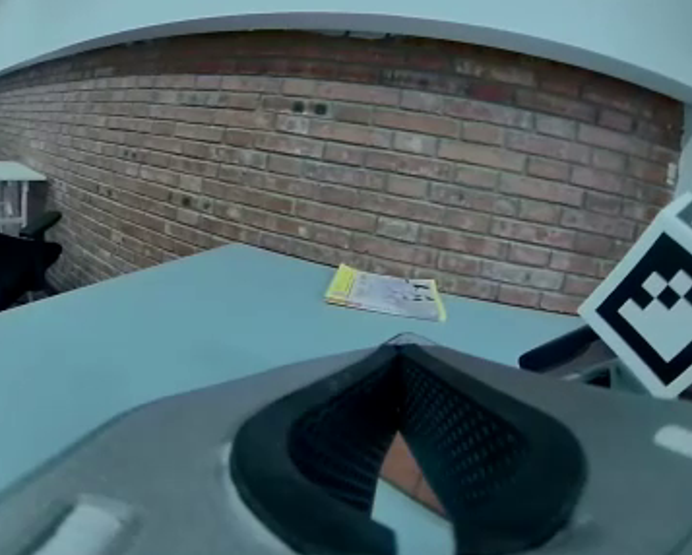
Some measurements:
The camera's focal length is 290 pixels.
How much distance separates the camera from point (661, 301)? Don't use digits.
eight centimetres

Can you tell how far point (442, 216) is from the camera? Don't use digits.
seventy-two centimetres

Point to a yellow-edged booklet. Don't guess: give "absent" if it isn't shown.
(384, 293)

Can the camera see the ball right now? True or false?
false

